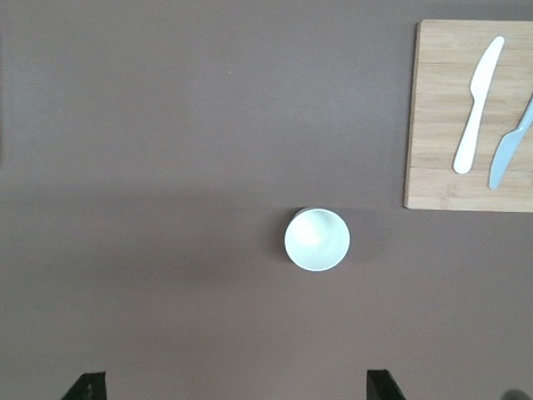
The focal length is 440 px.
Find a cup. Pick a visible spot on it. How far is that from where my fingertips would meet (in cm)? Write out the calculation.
Where the fingertips would meet: pixel (236, 377), depth ≈ 16.4 cm
Cup: pixel (317, 235), depth ≈ 55.8 cm
Forward = object depth - fingertip depth = 55.8 - 16.4 = 39.4 cm
Right of the fingertips ≈ 7.6 cm
Down from the fingertips ≈ -3.7 cm
Straight-line distance = sqrt(forward^2 + right^2 + down^2) = sqrt(39.4^2 + 7.6^2 + (-3.7)^2) = 40.3 cm
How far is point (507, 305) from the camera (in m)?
0.620
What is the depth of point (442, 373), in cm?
63.9
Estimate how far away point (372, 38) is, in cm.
56.3
